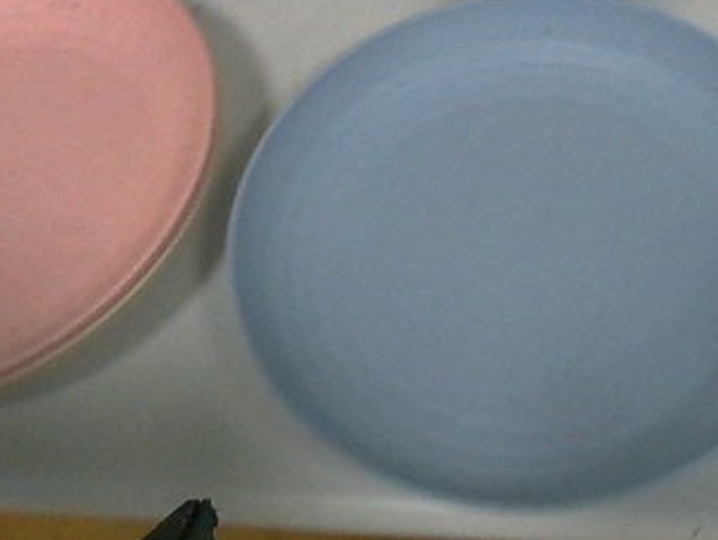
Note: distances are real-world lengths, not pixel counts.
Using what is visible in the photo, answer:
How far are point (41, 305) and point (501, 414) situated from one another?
18.7 centimetres

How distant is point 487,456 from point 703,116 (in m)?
0.168

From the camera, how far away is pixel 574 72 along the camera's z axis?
0.381m

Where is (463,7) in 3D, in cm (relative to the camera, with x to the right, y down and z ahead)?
(4.6, -11.4, 38.7)

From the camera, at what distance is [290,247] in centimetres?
35.6

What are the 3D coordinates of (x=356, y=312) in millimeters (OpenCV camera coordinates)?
(0, 16, 342)

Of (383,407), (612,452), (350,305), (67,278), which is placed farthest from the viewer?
(67,278)

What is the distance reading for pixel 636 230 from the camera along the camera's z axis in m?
0.338

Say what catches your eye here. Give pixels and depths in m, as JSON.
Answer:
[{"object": "blue plate", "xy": [536, 238], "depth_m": 0.346}]

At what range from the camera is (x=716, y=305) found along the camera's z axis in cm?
31.4

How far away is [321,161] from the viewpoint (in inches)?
14.75

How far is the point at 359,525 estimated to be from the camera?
31.0 cm

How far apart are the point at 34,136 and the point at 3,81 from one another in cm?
4.3

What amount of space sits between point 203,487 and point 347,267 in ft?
0.323

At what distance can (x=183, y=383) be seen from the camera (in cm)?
34.8

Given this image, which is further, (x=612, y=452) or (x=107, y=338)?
(x=107, y=338)

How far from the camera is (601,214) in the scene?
34.5 centimetres

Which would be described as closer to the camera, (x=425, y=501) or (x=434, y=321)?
(x=425, y=501)
